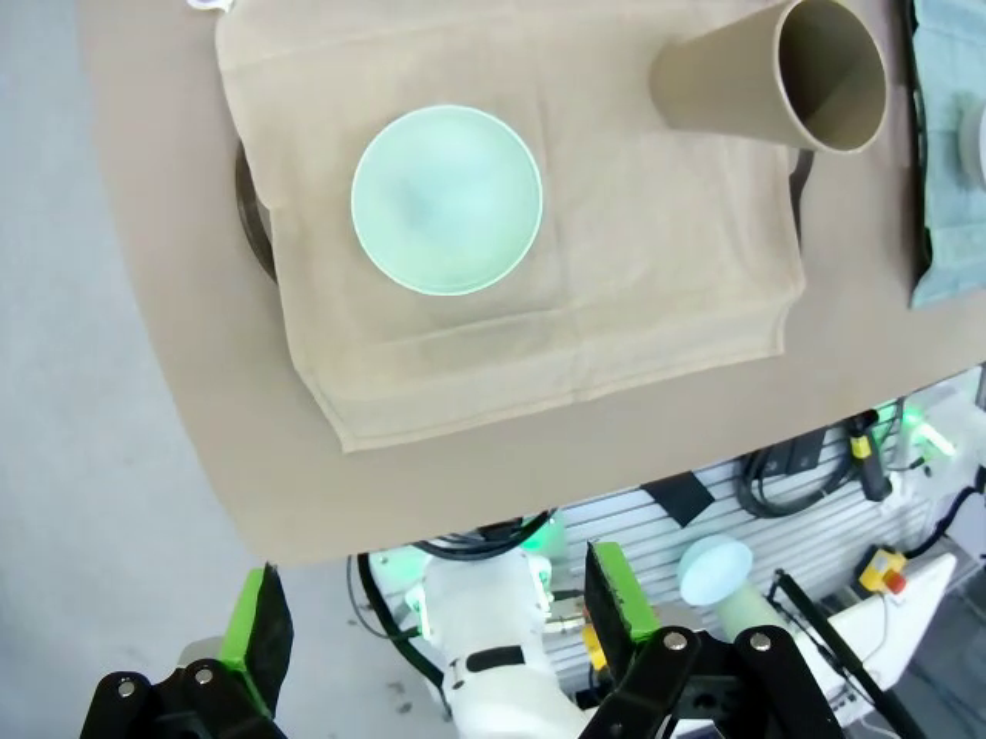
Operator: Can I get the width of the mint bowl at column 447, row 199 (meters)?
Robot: 0.116
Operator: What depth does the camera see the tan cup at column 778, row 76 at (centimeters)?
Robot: 20.7
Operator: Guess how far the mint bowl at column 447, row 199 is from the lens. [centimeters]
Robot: 32.8
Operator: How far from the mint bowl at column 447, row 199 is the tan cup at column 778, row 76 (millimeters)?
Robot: 202
